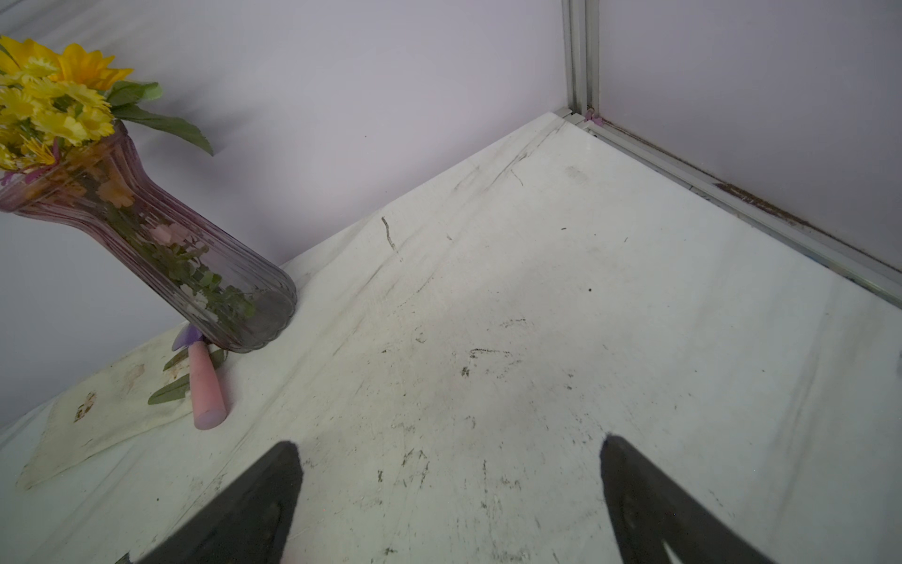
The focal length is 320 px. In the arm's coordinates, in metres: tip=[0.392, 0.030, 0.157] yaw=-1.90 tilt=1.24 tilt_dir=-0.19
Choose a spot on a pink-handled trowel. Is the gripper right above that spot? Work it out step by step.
Pink-handled trowel: pixel (208, 404)
Going straight down, the gripper lands at: (529, 518)
Offset right in the image ≈ -0.288 m
Offset up in the image ≈ 0.094 m
Image right, in the arm's axes = (cos(yaw), sin(yaw)) = (cos(-1.90), sin(-1.90)) = (-0.323, -0.946)
Image up, in the arm's axes = (-sin(yaw), cos(yaw)) = (0.946, -0.323)
Move = offset right × image right + offset up × image up = -0.288 × (-0.323, -0.946) + 0.094 × (0.946, -0.323) = (0.182, 0.242) m
New position = tip + move = (0.392, 0.030) + (0.182, 0.242) = (0.574, 0.272) m
Distance to move = √(0.182² + 0.242²) = 0.303 m
Lined up (within 0.02 m)? 0.303 ≥ 0.02, so no
